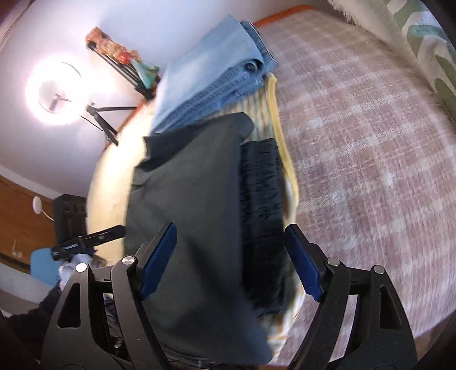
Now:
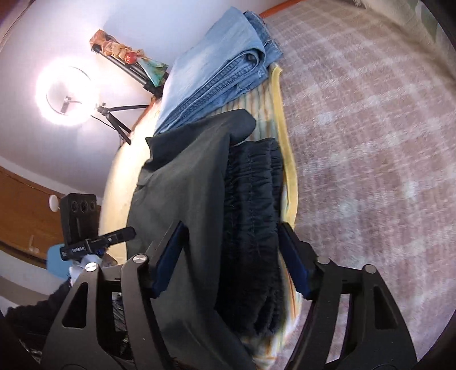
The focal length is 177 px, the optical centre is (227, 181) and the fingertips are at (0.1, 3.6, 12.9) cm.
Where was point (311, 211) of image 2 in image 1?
[307, 200]
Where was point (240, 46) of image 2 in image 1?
[240, 55]
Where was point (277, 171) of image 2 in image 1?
[278, 167]
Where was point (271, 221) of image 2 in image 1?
[279, 208]
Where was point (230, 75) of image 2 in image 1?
[230, 81]
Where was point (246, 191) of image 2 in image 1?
[254, 184]
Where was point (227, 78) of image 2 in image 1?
[226, 84]
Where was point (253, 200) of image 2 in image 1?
[262, 191]
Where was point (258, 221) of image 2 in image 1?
[267, 208]
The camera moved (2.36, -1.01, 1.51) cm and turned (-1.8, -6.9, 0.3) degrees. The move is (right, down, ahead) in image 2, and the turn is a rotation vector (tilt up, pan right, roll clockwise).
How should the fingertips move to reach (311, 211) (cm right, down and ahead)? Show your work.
Same point in image 1: (307, 200)
Lens distortion: small
Corrected for the turn = (307, 200) rotated by (1.8, 6.9, -0.3) degrees = (334, 195)
Disparity in x = 334 - 311 = 23 px
Pixels from centre = 334 - 227 = 107 px
Depth = (focal length · move right - pixels from centre · move ahead) / disparity = (177 · 2.36 - 107 · 1.51) / 23 = (417.72 - 161.57) / 23 = 256.15 / 23 = 11.1 cm
Right of the camera ≈ 5.8 cm
Down from the camera ≈ 2.1 cm
Offset = (right, down, depth) - fingertips = (5.8, 2.1, 11.1) - (0.1, 3.6, 12.9) = (5.7, -1.5, -1.8) cm
Between the fingers? no
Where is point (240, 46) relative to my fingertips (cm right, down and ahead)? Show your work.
Same point in image 1: (240, 55)
Lens distortion: large, but it mostly cancels out here
Corrected for the turn = (240, 55) rotated by (1.8, 6.9, -0.3) degrees = (262, 44)
Disparity in x = 262 - 240 = 22 px
Pixels from centre = 262 - 227 = 35 px
Depth = (focal length · move right - pixels from centre · move ahead) / disparity = (177 · 2.36 - 35 · 1.51) / 22 = (417.72 - 52.85) / 22 = 364.87 / 22 = 16.6 cm
Right of the camera ≈ 1.5 cm
Down from the camera ≈ -16.2 cm
Offset = (right, down, depth) - fingertips = (1.5, -16.2, 16.6) - (0.1, 3.6, 12.9) = (1.4, -19.8, 3.7) cm
Between the fingers? no
